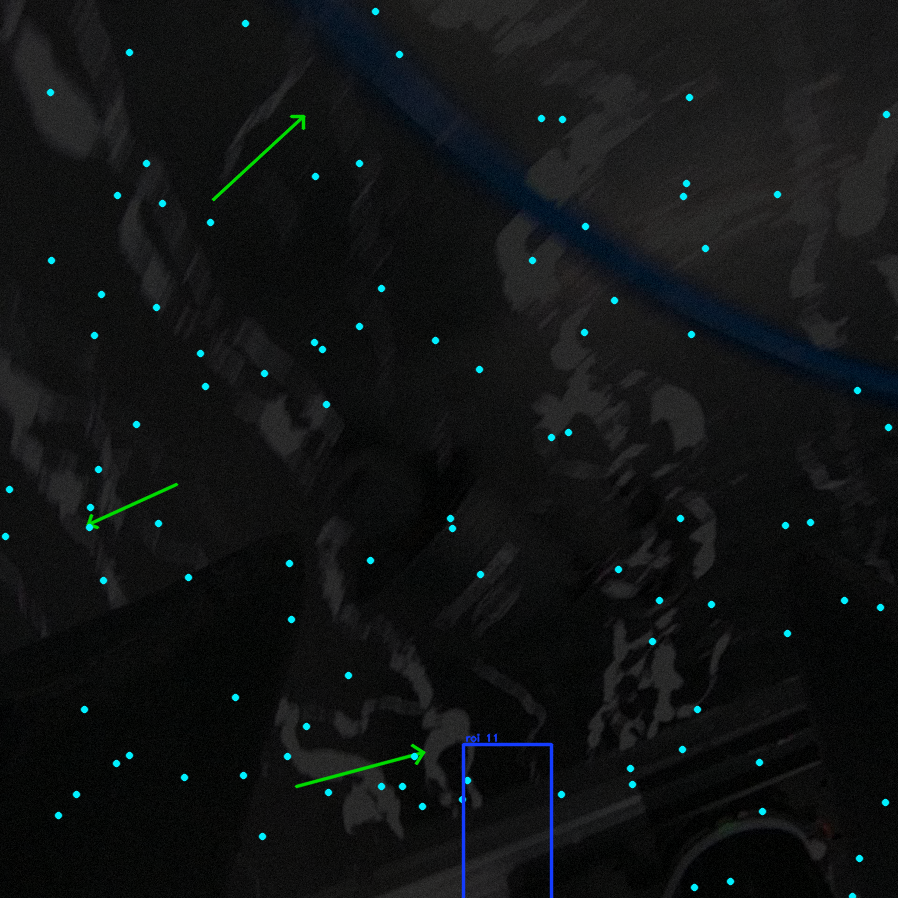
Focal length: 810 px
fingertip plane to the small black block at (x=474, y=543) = 5.8cm
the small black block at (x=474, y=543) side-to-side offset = 2.2cm left
